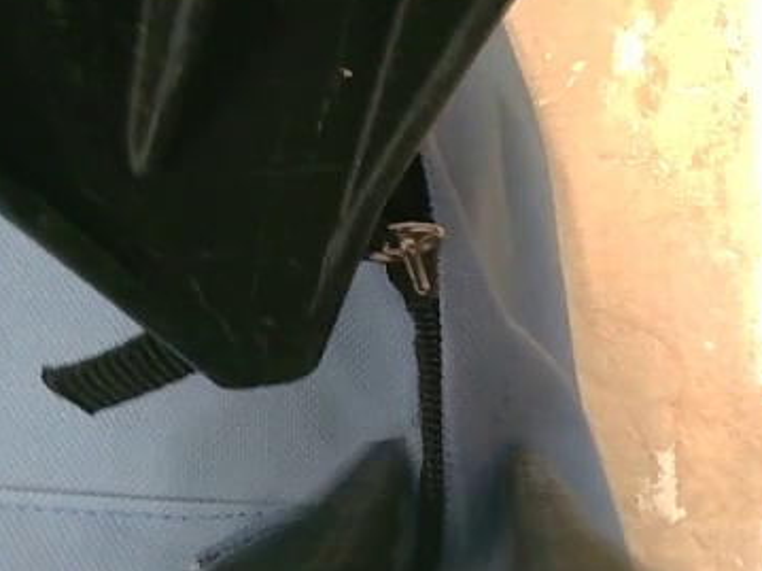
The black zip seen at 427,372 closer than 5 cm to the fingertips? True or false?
True

